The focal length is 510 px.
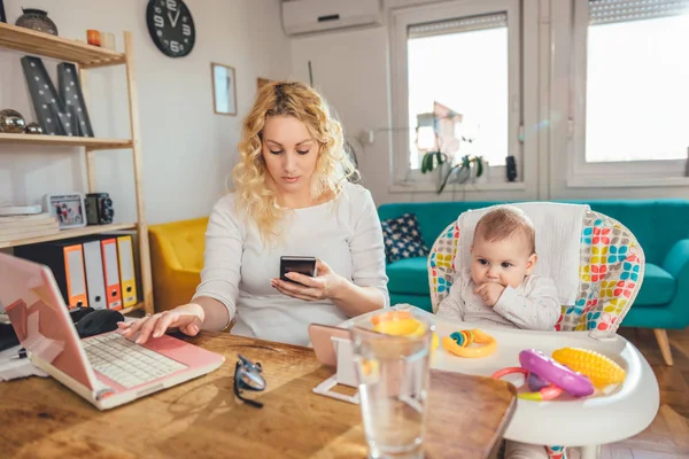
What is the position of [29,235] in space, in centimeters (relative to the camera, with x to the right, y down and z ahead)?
(-117, 2, 191)

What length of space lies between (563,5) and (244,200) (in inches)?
117

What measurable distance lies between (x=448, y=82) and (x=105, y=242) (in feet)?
8.93

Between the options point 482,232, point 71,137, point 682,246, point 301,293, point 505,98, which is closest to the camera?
point 301,293

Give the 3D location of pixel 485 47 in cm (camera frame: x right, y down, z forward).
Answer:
(103, -133, 374)

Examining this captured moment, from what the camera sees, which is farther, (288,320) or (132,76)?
(132,76)

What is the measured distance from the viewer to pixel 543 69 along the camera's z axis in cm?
350

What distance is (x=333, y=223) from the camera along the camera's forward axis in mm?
1461

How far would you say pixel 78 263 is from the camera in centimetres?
213

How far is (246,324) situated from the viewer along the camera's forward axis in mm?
1427

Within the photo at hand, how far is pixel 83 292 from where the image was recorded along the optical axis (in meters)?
2.16

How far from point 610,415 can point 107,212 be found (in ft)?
7.25

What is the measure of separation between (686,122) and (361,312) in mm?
3096

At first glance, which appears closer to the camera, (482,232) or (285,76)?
(482,232)

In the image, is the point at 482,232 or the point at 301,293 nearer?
the point at 301,293

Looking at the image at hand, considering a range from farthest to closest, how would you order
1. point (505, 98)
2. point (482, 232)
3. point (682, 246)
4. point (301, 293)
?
point (505, 98) → point (682, 246) → point (482, 232) → point (301, 293)

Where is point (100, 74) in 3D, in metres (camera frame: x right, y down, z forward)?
(-1.21, -0.77, 2.53)

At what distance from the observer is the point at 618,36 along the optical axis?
3426 mm

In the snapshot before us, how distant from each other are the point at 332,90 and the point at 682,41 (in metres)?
2.43

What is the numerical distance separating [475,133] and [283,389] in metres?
3.39

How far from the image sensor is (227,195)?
4.88ft

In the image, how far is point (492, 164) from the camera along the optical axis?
12.5 ft

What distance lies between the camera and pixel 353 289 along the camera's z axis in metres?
1.28
